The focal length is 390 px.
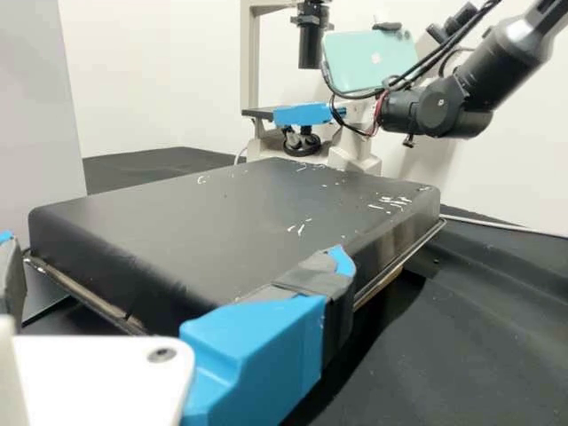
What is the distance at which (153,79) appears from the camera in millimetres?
1153

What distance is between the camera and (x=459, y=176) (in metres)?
0.77

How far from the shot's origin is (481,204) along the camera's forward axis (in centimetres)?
75.4

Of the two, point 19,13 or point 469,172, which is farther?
point 469,172

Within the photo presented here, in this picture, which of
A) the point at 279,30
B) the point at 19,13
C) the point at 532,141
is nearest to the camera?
the point at 19,13

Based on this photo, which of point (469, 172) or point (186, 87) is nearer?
point (469, 172)

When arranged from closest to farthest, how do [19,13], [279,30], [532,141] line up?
[19,13], [532,141], [279,30]

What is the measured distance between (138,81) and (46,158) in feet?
2.73

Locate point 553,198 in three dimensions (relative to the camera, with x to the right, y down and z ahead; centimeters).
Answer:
(46.2, -2.8, 68.8)

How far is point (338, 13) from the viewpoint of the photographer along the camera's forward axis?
869 millimetres

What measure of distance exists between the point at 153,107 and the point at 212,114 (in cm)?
18.0

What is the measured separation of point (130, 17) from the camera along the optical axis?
1061 millimetres

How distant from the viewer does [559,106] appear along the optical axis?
65.6cm

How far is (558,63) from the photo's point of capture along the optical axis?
65.2cm

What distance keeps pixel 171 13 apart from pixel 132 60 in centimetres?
17.6

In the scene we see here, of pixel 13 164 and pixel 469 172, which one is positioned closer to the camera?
pixel 13 164

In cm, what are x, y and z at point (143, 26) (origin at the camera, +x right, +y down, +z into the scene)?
(-37.7, -51.2, 109.2)

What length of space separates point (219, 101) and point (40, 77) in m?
0.79

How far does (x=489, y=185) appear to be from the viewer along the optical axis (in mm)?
742

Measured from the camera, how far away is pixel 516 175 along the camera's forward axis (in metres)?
0.71

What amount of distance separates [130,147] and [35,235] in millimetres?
877

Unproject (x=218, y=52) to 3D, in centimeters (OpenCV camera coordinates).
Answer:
(-17.0, -43.5, 107.4)

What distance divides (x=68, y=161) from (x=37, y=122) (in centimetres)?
4.6
